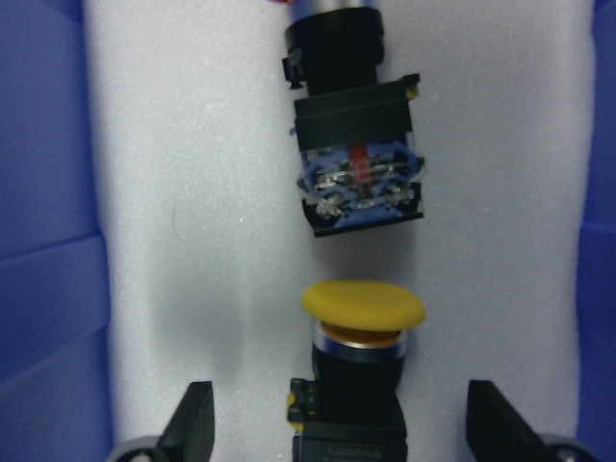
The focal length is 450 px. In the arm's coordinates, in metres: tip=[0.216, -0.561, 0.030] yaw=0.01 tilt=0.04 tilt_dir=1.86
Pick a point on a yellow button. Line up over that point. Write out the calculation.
Yellow button: at (351, 303)
Spot straight below the gripper: (345, 392)
Offset right in the image ≈ 0.001 m
Offset up in the image ≈ 0.038 m
Image right, in the arm's axes = (cos(yaw), sin(yaw)) = (cos(0.01), sin(0.01)) = (1.000, 0.010)
Image up, in the arm's axes = (-sin(yaw), cos(yaw)) = (-0.010, 1.000)
Move = offset right × image right + offset up × image up = 0.001 × (1.000, 0.010) + 0.038 × (-0.010, 1.000) = (0.001, 0.038) m
New position = tip + move = (0.216, -0.561) + (0.001, 0.038) = (0.217, -0.523) m
Length of the move = √(0.001² + 0.038²) = 0.038 m
Already lined up (within 0.02 m)? 0.038 ≥ 0.02, so no
